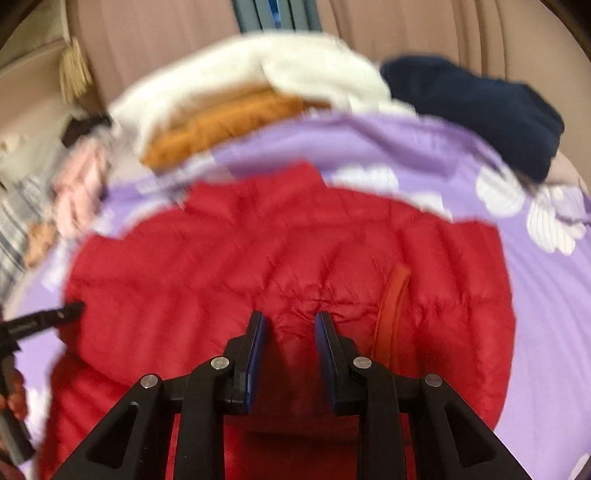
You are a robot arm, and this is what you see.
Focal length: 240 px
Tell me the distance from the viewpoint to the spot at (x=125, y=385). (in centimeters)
10 centimeters

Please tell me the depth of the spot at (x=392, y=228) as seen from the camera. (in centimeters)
17 centimeters

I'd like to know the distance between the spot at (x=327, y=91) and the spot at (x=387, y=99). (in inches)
4 inches

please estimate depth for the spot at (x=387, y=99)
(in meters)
0.30 meters

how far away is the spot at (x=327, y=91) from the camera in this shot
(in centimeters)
27 centimeters

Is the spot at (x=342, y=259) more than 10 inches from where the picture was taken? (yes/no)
No

